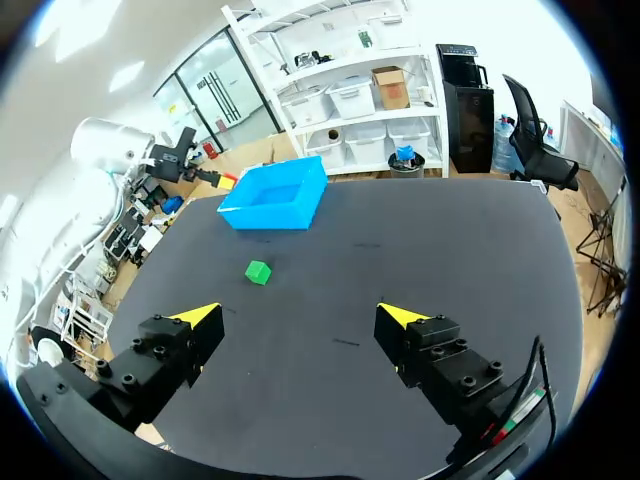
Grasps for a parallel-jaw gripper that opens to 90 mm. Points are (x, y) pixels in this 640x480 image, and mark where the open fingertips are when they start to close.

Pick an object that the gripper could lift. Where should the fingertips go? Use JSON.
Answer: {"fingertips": [[260, 257], [261, 295]]}

